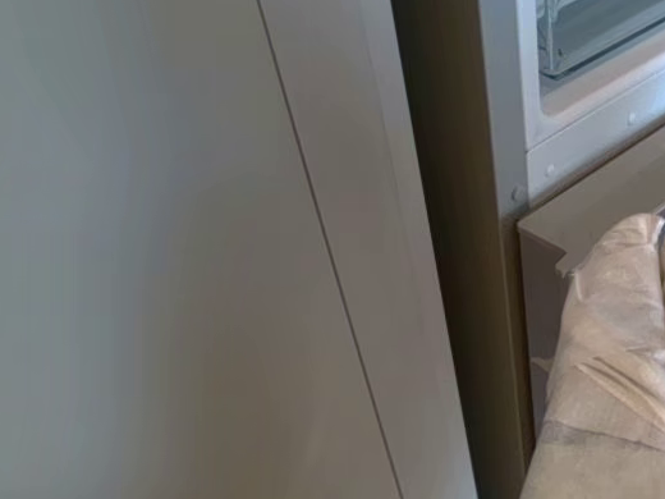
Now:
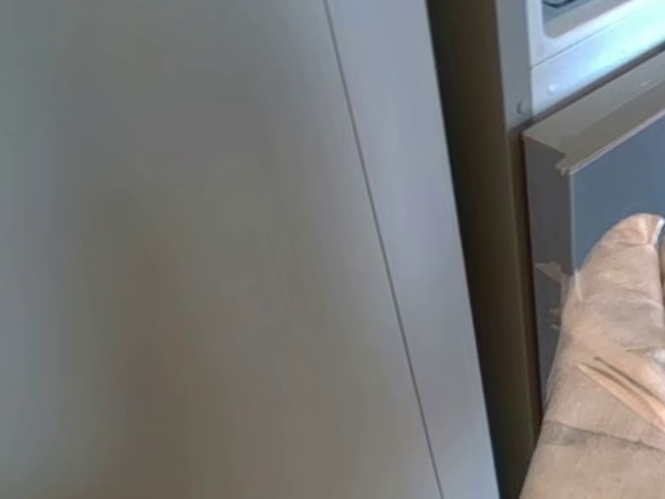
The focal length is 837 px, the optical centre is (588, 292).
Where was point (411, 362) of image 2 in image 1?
[393, 469]
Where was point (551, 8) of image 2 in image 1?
[550, 80]
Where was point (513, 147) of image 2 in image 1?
[507, 239]
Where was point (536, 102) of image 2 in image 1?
[533, 188]
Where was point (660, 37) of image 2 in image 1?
out of view
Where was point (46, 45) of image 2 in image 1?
out of view
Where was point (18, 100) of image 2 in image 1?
out of view
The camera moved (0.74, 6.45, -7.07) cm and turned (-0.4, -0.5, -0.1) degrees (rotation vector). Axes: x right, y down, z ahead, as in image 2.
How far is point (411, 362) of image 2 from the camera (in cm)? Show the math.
Same point in image 1: (393, 469)
Lens distortion: small
Corrected for the turn = (393, 469) rotated by (0.4, 0.5, 0.1) degrees = (401, 462)
Shift in y = 462 - 362 = 100 px
Pixels from centre = 462 - 292 = 170 px
Depth = (focal length × move down - pixels from centre × move ahead) / shift = (837 × 6.45 - 170 × (-7.07)) / 100 = (5398.65 - (-1201.9)) / 100 = 6600.55 / 100 = 66.0 cm
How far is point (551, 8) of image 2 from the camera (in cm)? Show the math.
Same point in image 1: (550, 80)
Lens distortion: small
Corrected for the turn = (550, 80) rotated by (0.4, 0.5, 0.1) degrees = (558, 74)
Shift in y = 74 - 8 = 66 px
Pixels from centre = 74 - 292 = -218 px
Depth = (focal length × move down - pixels from centre × move ahead) / shift = (837 × 6.45 - (-218) × (-7.07)) / 66 = (5398.65 - 1541.26) / 66 = 3857.39 / 66 = 58.4 cm
